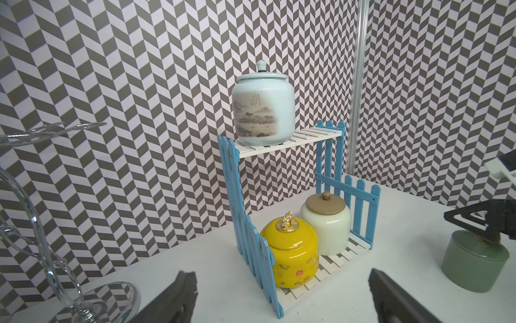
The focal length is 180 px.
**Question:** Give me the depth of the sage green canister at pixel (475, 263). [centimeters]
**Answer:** Approximately 34.0 cm.

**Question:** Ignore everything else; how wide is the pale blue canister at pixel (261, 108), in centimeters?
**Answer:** Approximately 11.9 cm.

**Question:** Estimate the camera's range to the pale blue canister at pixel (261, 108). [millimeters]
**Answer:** Approximately 313 mm.

